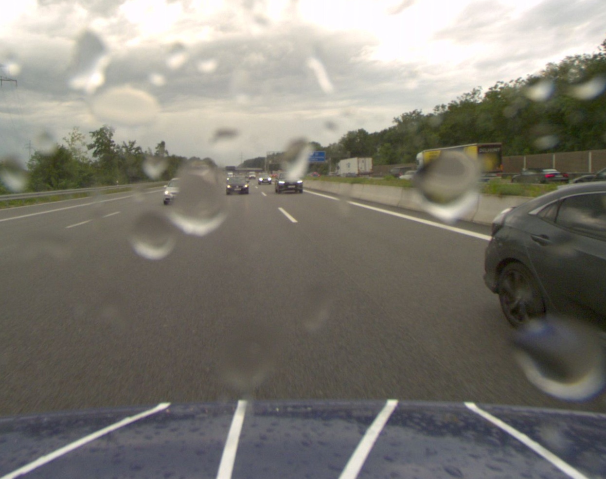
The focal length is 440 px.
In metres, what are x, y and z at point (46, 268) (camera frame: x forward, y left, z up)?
(7.87, 4.85, -0.57)

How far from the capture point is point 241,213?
715 inches

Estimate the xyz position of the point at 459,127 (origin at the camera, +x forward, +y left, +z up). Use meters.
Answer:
(76.86, -25.61, 19.04)

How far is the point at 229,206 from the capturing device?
72.5ft

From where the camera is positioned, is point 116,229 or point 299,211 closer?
point 116,229

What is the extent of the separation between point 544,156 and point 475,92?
30.3 metres

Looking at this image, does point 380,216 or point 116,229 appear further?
point 380,216

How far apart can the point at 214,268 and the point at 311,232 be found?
490 centimetres

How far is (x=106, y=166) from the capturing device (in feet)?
243

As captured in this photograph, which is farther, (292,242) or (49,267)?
(292,242)

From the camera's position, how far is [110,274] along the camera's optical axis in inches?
293

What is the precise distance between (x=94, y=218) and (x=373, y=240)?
12.1m

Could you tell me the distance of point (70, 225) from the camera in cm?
1462

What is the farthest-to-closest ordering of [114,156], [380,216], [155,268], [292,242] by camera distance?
[114,156] → [380,216] → [292,242] → [155,268]

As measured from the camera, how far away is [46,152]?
41.1m

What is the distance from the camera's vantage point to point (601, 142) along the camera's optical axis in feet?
178

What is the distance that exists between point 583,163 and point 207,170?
2078 inches

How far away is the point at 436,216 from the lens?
15.4m

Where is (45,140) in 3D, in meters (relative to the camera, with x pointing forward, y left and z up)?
(41.68, 26.83, 9.99)

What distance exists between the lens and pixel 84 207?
76.0 ft

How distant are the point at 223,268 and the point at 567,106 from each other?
56151mm

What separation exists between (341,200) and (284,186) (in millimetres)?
11328

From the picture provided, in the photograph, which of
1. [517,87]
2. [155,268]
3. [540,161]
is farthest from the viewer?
[517,87]
